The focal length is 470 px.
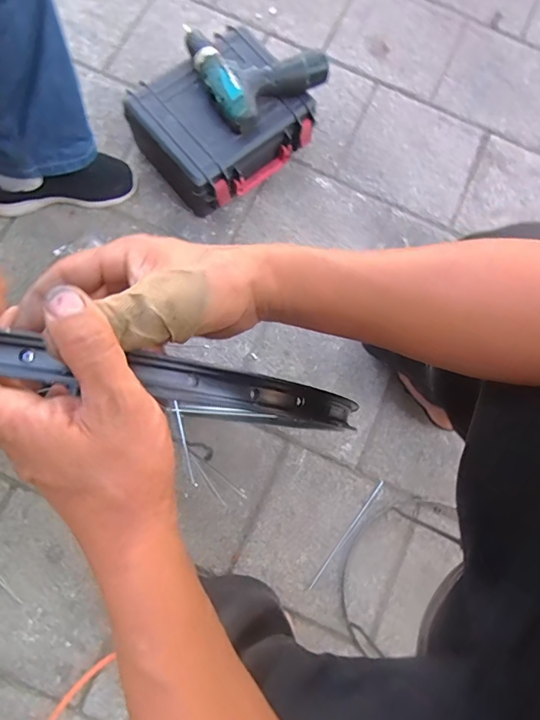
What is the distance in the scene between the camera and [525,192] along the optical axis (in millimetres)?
919

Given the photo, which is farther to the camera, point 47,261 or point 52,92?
point 47,261

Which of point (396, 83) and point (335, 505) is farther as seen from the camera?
point (396, 83)

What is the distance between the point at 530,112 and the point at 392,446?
75.6 cm

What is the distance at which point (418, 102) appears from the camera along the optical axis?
0.943 meters

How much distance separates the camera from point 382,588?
744 mm

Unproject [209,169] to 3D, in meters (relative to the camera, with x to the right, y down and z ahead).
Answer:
(-0.096, -0.305, 0.755)

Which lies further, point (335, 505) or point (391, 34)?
point (391, 34)

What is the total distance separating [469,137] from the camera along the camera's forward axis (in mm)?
938

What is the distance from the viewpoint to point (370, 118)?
3.042 ft

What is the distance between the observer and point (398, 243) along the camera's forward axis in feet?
2.868

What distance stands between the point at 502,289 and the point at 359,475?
0.551 m

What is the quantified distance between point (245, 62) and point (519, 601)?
85.9 cm

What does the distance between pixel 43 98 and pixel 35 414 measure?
0.628 meters

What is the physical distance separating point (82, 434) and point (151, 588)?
8.0 centimetres

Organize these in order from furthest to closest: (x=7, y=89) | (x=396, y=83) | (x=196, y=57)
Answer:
(x=396, y=83)
(x=196, y=57)
(x=7, y=89)

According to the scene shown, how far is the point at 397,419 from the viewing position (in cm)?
79.4

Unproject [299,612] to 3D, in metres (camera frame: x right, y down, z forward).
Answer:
(0.045, 0.385, 0.720)

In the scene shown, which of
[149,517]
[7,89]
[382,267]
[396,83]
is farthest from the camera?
[396,83]

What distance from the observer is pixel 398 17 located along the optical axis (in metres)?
1.011

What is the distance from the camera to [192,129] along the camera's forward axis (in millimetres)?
772

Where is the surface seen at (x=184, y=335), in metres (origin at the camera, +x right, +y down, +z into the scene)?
(-0.050, -0.014, 0.275)

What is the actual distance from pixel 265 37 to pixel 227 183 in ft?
1.417
